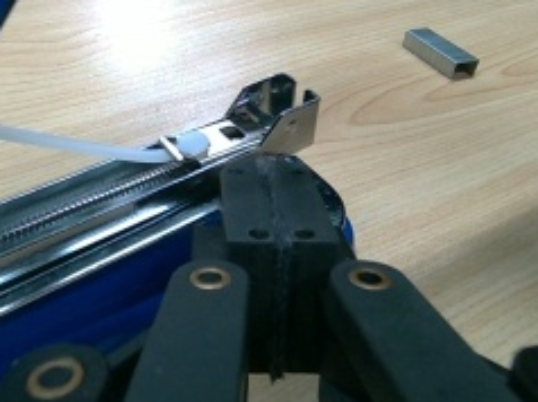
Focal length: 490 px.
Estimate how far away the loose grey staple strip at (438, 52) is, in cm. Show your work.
Actual span ≈ 3.7 cm
Opposite edges: (405, 33), (473, 73)
Span in the image = √((473 - 405)² + (73 - 33)²) = 79 px
Depth = focal length · actual span / span in the image = 490 · 3.7 / 79 = 22.9 cm
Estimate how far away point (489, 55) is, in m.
0.232
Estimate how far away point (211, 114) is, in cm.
18.6
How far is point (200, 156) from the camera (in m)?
0.102
